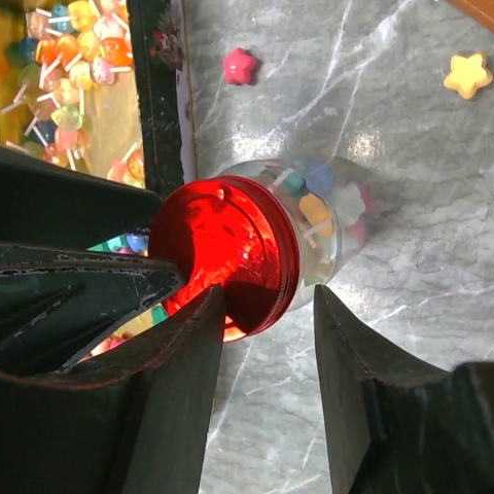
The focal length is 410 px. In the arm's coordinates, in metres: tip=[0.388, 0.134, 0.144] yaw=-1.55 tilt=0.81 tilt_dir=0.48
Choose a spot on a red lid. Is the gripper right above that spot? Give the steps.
Red lid: pixel (227, 234)
Spot straight below the gripper: (268, 294)
Error right in the picture ≈ -0.015 m
Error up in the picture ≈ 0.022 m
Picture right, in the arm's axes = (cos(yaw), sin(yaw)) = (cos(-1.55), sin(-1.55)) = (0.021, -1.000)
Picture up, in the arm's axes = (-sin(yaw), cos(yaw)) = (1.000, 0.021)
Move = error right × picture right + error up × picture up = -0.015 × (0.021, -1.000) + 0.022 × (1.000, 0.021) = (0.022, 0.015) m
Target = tip + move = (0.388, 0.134) + (0.022, 0.015) = (0.410, 0.149) m
Distance to move = √(0.022² + 0.015²) = 0.027 m
Lined up (within 0.02 m)? 0.027 ≥ 0.02, so no
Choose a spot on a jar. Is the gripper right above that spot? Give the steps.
Jar: pixel (267, 231)
Spot straight below the gripper: (268, 294)
Error right in the picture ≈ 0.001 m
Error up in the picture ≈ 0.024 m
Picture right, in the arm's axes = (cos(yaw), sin(yaw)) = (cos(-1.55), sin(-1.55)) = (0.021, -1.000)
Picture up, in the arm's axes = (-sin(yaw), cos(yaw)) = (1.000, 0.021)
Move = error right × picture right + error up × picture up = 0.001 × (0.021, -1.000) + 0.024 × (1.000, 0.021) = (0.024, 0.000) m
Target = tip + move = (0.388, 0.134) + (0.024, 0.000) = (0.412, 0.134) m
Distance to move = √(0.024² + 0.000²) = 0.024 m
Lined up (within 0.02 m)? 0.024 ≥ 0.02, so no
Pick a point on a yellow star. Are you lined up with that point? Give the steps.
Yellow star: pixel (470, 76)
Spot straight below the gripper: (268, 294)
Error right in the picture ≈ 0.060 m
Error up in the picture ≈ 0.095 m
Picture right, in the arm's axes = (cos(yaw), sin(yaw)) = (cos(-1.55), sin(-1.55)) = (0.021, -1.000)
Picture up, in the arm's axes = (-sin(yaw), cos(yaw)) = (1.000, 0.021)
Move = error right × picture right + error up × picture up = 0.060 × (0.021, -1.000) + 0.095 × (1.000, 0.021) = (0.096, -0.058) m
Target = tip + move = (0.388, 0.134) + (0.096, -0.058) = (0.484, 0.076) m
Distance to move = √(0.096² + (-0.058)²) = 0.112 m
Lined up (within 0.02 m)? 0.112 ≥ 0.02, so no
